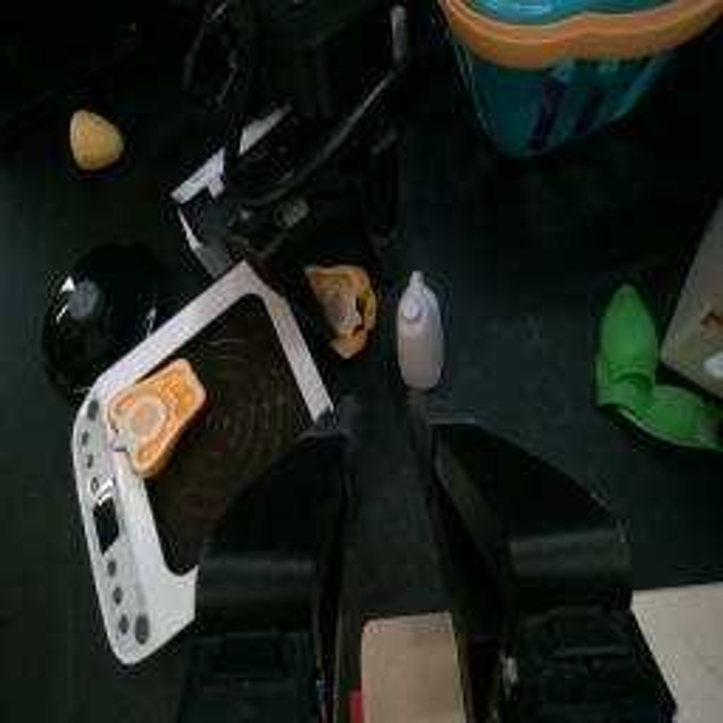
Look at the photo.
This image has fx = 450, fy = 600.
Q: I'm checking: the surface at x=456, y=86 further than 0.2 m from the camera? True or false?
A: True.
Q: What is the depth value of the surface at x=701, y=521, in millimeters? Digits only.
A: 224
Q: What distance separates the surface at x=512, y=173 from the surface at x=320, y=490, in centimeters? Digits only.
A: 28.2
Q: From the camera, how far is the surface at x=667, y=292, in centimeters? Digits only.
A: 26.5
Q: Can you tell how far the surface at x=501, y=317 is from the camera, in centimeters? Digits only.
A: 28.1
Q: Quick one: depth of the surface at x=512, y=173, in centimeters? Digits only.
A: 31.5
